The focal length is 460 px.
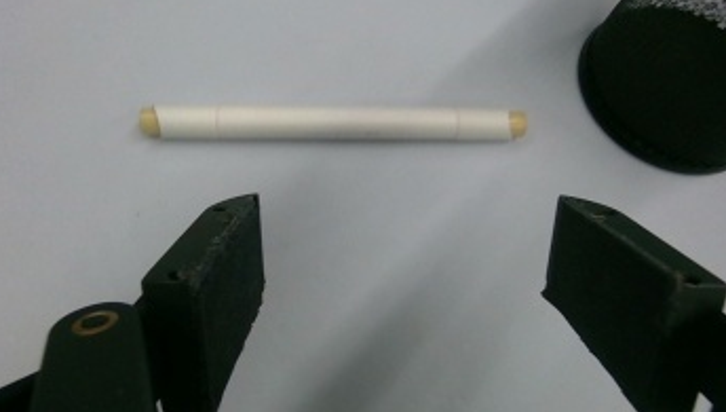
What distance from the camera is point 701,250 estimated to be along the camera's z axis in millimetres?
175

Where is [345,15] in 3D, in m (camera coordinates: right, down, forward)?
(-0.008, -0.085, 0.203)

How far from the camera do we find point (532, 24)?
0.208 meters

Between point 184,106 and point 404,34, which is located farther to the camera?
point 404,34

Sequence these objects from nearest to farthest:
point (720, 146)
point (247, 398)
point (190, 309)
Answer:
point (190, 309), point (247, 398), point (720, 146)

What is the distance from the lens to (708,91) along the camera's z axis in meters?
0.160

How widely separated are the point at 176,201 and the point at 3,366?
7.4 cm

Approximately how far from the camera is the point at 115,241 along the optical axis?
16.4cm

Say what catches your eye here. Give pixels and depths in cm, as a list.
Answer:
- stick [332, 123]: 17.3 cm
- cup [701, 58]: 15.4 cm

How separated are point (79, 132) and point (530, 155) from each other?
7.04 inches

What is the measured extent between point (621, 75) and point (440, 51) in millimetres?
74

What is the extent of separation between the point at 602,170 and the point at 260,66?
0.147m

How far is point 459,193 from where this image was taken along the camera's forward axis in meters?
0.178

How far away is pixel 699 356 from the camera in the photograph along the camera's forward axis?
2.67 inches

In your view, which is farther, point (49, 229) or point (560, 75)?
point (560, 75)

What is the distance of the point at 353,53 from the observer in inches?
7.73

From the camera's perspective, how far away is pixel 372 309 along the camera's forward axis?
16.2 cm

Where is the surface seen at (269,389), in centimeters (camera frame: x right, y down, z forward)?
(-3.1, 6.0, 15.2)
